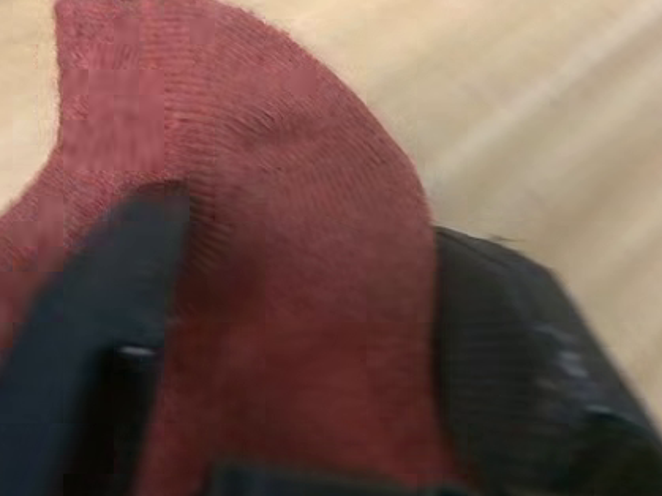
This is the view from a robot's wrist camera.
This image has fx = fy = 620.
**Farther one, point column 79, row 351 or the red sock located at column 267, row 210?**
red sock located at column 267, row 210

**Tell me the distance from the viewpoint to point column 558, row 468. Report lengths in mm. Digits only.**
71

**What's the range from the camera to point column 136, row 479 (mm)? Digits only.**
66

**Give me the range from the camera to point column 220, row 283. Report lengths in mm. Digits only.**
96

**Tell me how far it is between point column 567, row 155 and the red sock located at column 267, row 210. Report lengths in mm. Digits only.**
86

